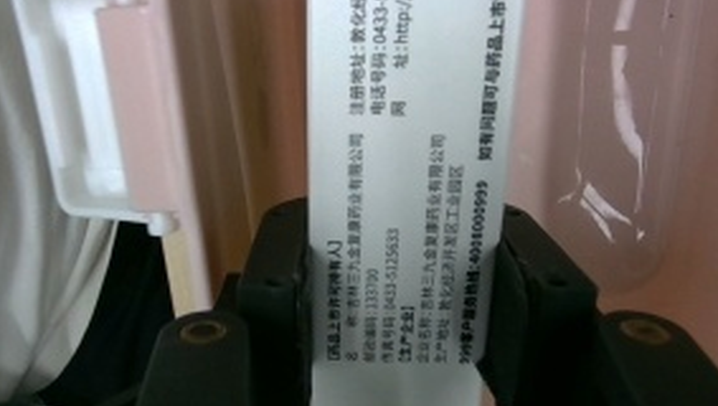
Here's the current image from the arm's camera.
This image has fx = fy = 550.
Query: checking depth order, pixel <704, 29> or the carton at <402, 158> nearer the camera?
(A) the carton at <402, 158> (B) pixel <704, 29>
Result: (A)
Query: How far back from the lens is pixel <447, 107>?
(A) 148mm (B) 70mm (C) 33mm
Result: (B)
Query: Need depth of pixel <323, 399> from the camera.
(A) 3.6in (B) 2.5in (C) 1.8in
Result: (A)
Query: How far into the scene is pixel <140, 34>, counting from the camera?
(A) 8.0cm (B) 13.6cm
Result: (A)
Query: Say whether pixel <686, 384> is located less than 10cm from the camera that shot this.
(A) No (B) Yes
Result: (B)
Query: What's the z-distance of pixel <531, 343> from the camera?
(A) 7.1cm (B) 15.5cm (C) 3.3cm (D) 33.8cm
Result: (A)
